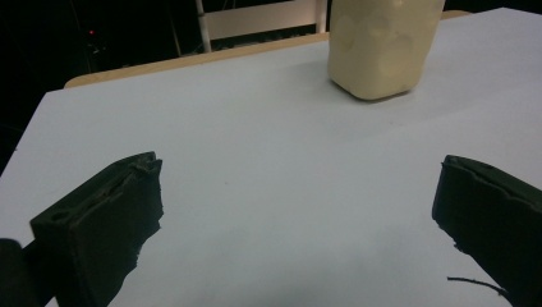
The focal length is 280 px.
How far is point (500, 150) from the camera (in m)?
0.227
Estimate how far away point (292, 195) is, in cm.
20.2
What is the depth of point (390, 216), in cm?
18.3
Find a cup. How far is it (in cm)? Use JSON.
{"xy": [381, 44], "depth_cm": 25.0}
